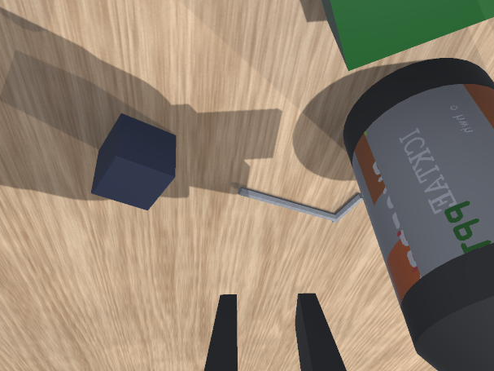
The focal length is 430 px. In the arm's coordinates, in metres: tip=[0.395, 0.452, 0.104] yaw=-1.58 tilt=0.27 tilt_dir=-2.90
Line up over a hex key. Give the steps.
Hex key: at (300, 206)
Going straight down, the gripper lands at: (249, 175)
Offset right in the image ≈ 0.025 m
Offset up in the image ≈ -0.022 m
Image right, in the arm's axes = (cos(yaw), sin(yaw)) = (cos(-1.58), sin(-1.58)) = (-0.009, -1.000)
Image up, in the arm's axes = (-sin(yaw), cos(yaw)) = (1.000, -0.009)
Move = offset right × image right + offset up × image up = 0.025 × (-0.009, -1.000) + (-0.022) × (1.000, -0.009) = (-0.022, -0.025) m
Target = tip + move = (0.395, 0.452) + (-0.022, -0.025) = (0.373, 0.427) m
Distance to move = √((-0.022)² + (-0.025)²) = 0.033 m
Lined up before the move (within 0.02 m)? 0.033 ≥ 0.02, so no
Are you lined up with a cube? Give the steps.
Cube: at (135, 163)
Going straight down, the gripper lands at: (249, 175)
Offset right in the image ≈ -0.041 m
Offset up in the image ≈ 0.036 m
Image right, in the arm's axes = (cos(yaw), sin(yaw)) = (cos(-1.58), sin(-1.58)) = (-0.009, -1.000)
Image up, in the arm's axes = (-sin(yaw), cos(yaw)) = (1.000, -0.009)
Move = offset right × image right + offset up × image up = -0.041 × (-0.009, -1.000) + 0.036 × (1.000, -0.009) = (0.036, 0.041) m
Target = tip + move = (0.395, 0.452) + (0.036, 0.041) = (0.431, 0.493) m
Distance to move = √(0.036² + 0.041²) = 0.055 m
Lined up (within 0.02 m)? 0.055 ≥ 0.02, so no
